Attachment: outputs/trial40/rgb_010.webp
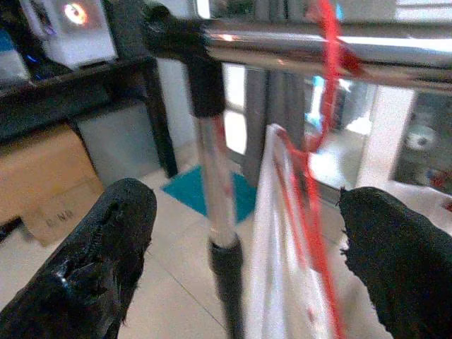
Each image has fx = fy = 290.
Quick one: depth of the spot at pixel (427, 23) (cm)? 9.0
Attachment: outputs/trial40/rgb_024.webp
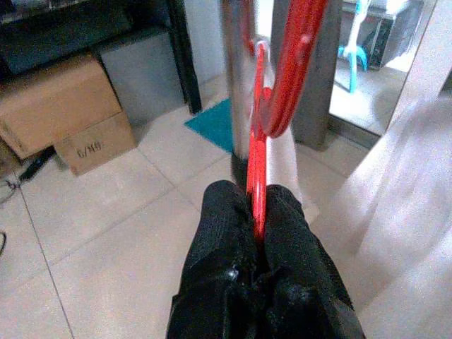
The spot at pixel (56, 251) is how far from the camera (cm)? 101.7
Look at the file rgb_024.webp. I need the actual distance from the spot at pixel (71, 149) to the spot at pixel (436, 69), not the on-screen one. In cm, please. 124.6
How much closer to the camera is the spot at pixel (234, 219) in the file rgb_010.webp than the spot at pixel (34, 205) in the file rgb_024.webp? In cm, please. 93.4
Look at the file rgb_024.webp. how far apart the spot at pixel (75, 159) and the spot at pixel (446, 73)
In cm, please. 127.8
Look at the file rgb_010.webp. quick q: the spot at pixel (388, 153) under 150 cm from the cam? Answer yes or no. Yes
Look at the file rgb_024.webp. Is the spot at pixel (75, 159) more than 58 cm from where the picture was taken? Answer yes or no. Yes
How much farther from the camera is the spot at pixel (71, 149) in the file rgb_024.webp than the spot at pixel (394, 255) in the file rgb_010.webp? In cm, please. 111.7
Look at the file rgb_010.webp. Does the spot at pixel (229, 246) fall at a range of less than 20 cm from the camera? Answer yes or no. No
